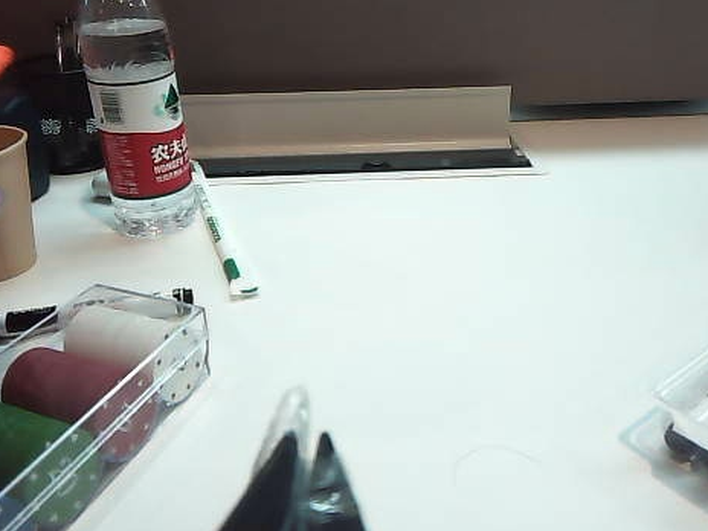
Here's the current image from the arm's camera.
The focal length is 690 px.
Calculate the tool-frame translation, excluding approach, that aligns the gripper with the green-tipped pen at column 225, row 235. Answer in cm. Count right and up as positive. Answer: [-10.5, -20.8]
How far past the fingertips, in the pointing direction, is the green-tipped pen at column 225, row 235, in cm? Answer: 37.1
